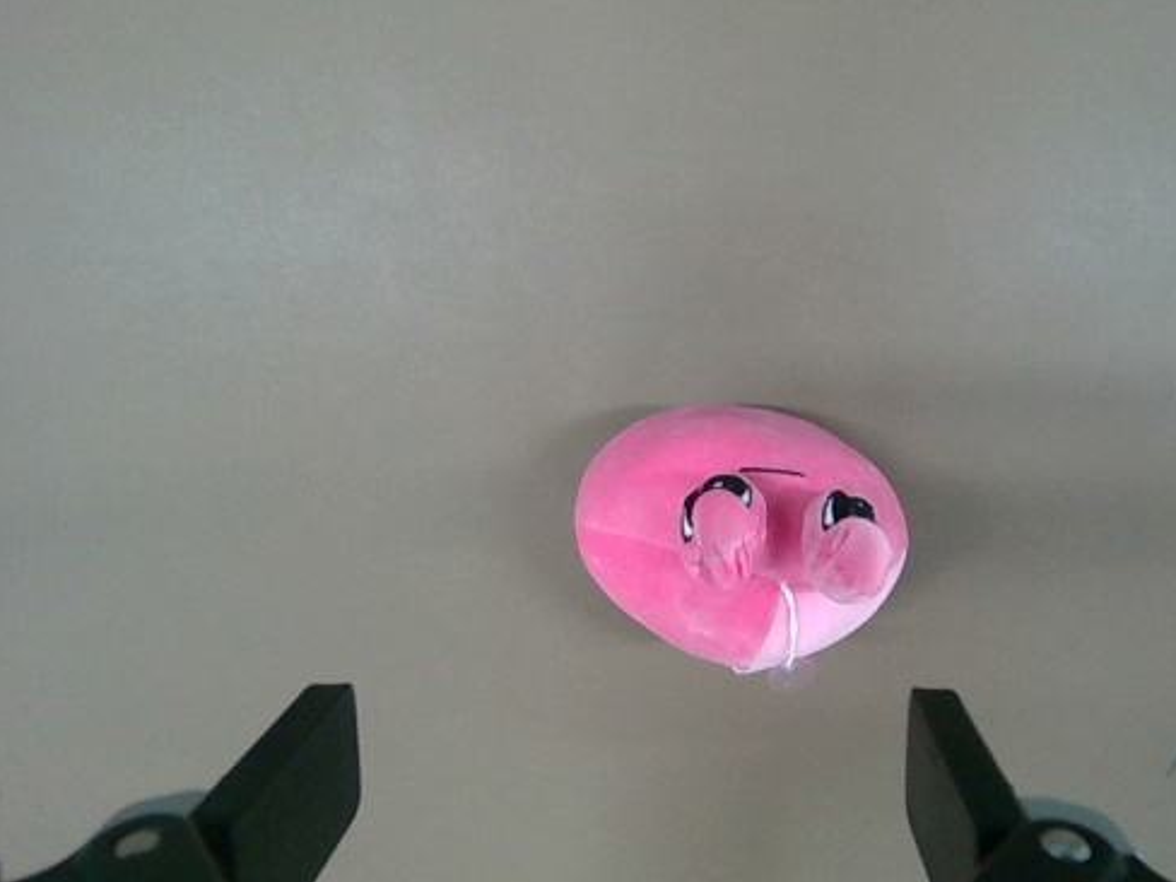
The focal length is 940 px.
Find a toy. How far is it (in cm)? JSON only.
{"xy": [741, 531], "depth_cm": 44.4}
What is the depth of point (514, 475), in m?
0.61
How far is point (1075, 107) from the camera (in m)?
0.60
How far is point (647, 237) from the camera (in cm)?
59.7
